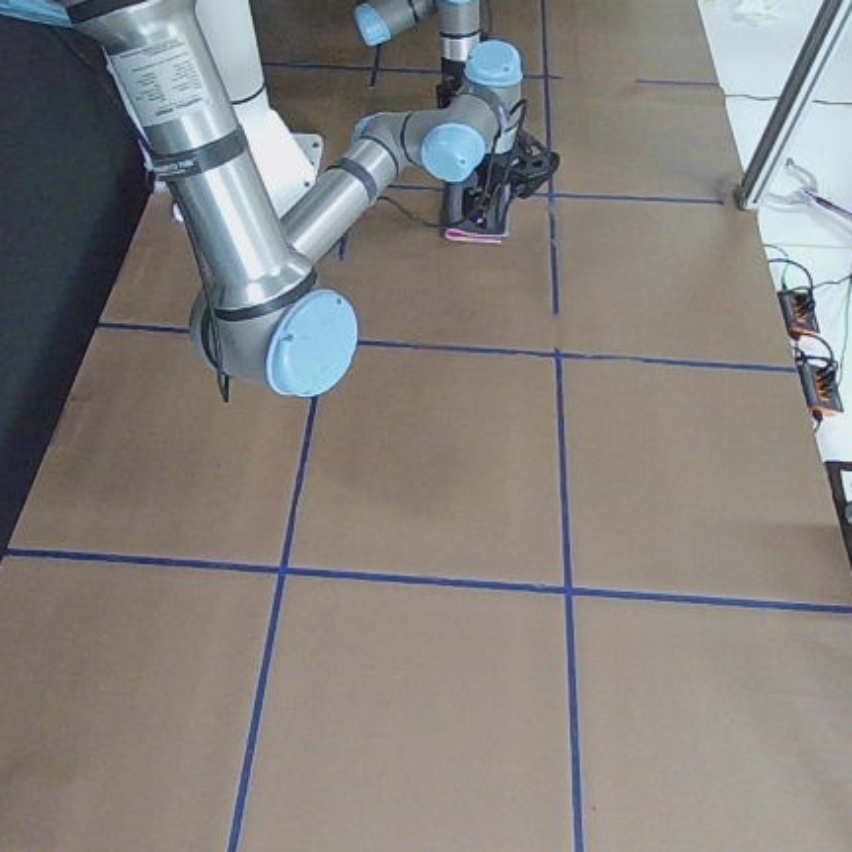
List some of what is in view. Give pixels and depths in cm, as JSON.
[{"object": "pink towel grey back", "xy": [458, 233], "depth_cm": 139.1}, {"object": "grabber reach tool", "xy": [803, 184], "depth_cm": 162.6}, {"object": "crumpled white tissue", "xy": [752, 10], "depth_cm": 203.6}]
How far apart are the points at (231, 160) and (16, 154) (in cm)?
65.2
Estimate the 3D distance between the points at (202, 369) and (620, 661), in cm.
78.1
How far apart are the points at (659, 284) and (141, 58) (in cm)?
98.4
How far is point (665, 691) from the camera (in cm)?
93.2
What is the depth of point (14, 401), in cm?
120.5
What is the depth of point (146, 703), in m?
0.924
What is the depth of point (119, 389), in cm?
119.3
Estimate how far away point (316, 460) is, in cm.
112.0
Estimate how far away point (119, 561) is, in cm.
103.1
